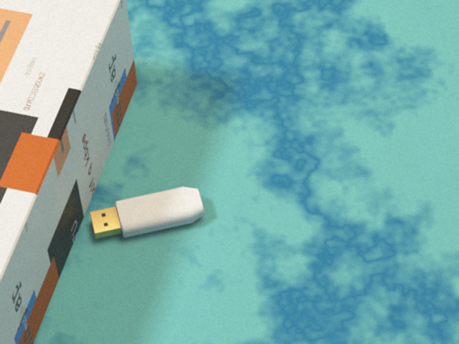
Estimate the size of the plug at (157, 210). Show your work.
Physical size ≈ 4.9 cm
Opposite edges: (93, 225), (201, 201)
Size in pixels = √((201 - 93)² + (225 - 201)²) = 111 px
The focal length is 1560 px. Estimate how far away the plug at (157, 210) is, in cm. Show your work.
Depth = focal length · physical size / size in pixels = 1560 · 4.9 / 111 = 68.9 cm
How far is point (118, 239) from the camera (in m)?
0.690
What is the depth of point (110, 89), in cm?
69.9
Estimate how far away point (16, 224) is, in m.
0.615
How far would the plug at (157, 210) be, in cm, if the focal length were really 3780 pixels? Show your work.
Depth = focal length · physical size / size in pixels = 3780 · 4.9 / 111 = 166.9 cm
